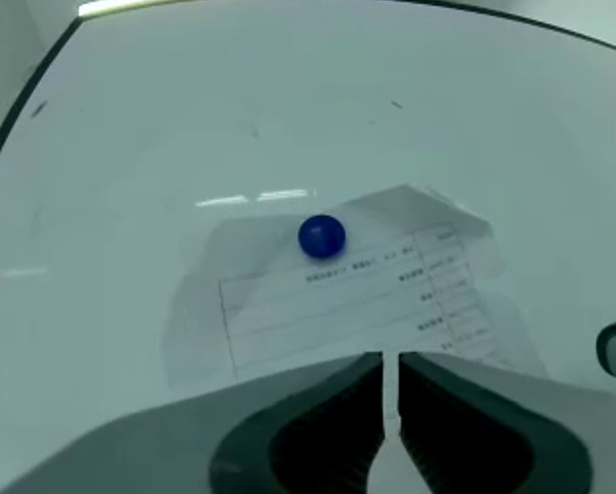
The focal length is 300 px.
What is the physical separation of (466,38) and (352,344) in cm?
39.6

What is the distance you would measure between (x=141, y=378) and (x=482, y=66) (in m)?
0.42

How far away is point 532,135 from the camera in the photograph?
223 mm

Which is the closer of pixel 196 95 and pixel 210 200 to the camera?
pixel 210 200

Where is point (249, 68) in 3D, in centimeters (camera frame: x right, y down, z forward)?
(-6.4, -17.0, 26.6)

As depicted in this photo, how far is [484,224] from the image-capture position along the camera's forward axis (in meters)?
0.19

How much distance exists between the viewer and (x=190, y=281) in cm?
18.5

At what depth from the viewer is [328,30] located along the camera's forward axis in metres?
0.29

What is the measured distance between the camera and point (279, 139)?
0.743ft

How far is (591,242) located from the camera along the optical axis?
0.17 meters

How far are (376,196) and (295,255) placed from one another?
2.74 inches

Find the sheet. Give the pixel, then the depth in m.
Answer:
(370, 287), 0.177 m

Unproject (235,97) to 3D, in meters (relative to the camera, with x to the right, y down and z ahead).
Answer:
(-0.068, -0.128, 0.248)

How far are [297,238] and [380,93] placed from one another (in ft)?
0.53

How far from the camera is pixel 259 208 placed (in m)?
0.20

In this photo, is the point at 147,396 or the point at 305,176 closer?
the point at 147,396

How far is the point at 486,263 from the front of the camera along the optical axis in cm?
17.6
